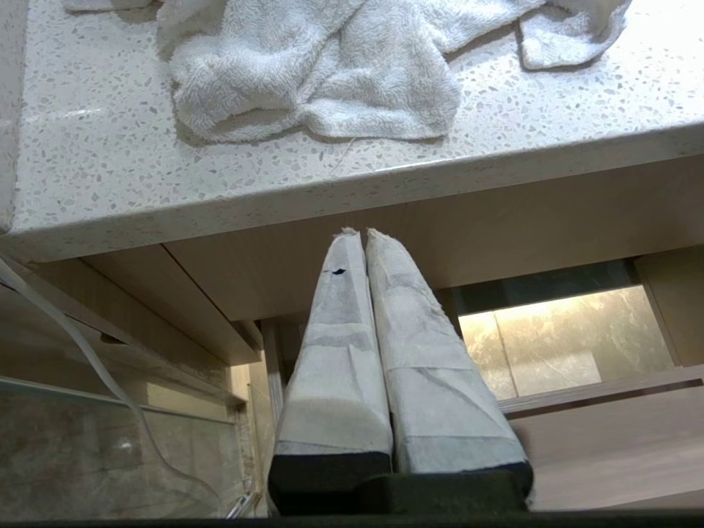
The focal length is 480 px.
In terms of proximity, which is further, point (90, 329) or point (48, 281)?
point (90, 329)

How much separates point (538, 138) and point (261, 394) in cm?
89.1

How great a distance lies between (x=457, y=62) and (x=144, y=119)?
167 millimetres

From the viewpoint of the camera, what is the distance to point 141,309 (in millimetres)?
435

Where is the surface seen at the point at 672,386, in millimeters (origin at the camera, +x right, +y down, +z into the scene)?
(507, 196, 778)

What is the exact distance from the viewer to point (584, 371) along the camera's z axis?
1.052m

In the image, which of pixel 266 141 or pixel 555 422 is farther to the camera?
pixel 555 422

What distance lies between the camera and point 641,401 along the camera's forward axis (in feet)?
2.532

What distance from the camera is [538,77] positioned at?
0.257 m

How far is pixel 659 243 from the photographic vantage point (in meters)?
0.579

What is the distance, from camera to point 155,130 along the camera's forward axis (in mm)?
234

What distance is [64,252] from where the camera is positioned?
241 mm

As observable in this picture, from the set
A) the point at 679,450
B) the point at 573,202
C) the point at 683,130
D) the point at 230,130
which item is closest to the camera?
the point at 230,130

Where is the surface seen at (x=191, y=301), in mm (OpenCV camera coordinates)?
(-162, 38, 458)

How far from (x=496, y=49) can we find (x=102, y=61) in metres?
0.216

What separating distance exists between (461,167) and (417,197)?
0.032 meters

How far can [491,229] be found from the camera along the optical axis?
0.428 m

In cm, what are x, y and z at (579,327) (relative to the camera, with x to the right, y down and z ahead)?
(49.9, 14.2, 107.6)

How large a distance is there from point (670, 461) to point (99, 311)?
0.830 meters

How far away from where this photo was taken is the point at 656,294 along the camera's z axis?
83.7 centimetres

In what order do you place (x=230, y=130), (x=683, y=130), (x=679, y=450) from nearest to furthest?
(x=230, y=130)
(x=683, y=130)
(x=679, y=450)

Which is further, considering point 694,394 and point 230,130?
point 694,394

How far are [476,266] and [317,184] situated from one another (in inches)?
13.31
